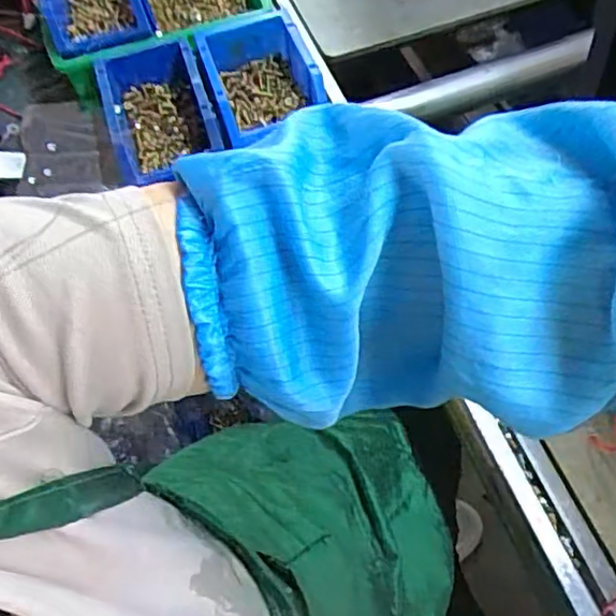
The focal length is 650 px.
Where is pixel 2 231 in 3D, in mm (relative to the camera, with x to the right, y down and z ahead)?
(-100, -25, 218)

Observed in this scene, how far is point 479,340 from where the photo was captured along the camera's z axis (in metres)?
0.191

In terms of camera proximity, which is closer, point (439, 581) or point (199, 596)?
point (199, 596)

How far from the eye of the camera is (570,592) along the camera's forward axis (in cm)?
46.5

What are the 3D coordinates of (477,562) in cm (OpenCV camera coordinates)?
(26.8, 40.3, 100.8)

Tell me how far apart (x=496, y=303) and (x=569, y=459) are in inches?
15.05

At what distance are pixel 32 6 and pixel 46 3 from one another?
0.580 ft

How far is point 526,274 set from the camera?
187 mm

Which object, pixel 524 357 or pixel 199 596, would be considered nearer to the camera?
pixel 524 357

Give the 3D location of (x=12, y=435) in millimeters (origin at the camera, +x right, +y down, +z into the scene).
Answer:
(-93, 40, 209)

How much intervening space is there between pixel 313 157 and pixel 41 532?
0.511ft

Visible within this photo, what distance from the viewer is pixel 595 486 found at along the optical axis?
502 millimetres

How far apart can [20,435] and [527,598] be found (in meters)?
0.958

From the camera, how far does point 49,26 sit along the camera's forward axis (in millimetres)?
703

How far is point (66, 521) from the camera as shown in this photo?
0.223 meters

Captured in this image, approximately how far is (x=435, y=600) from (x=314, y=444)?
17.6 centimetres

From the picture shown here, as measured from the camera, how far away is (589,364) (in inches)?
7.40

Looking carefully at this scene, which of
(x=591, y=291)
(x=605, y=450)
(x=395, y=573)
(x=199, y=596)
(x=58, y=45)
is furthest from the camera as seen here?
(x=58, y=45)

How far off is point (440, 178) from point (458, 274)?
0.029m

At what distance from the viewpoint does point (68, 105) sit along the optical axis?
751 millimetres

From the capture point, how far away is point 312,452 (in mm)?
623

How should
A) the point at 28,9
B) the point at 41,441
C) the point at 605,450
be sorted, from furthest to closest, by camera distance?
the point at 28,9, the point at 605,450, the point at 41,441

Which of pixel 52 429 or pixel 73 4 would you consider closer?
pixel 52 429
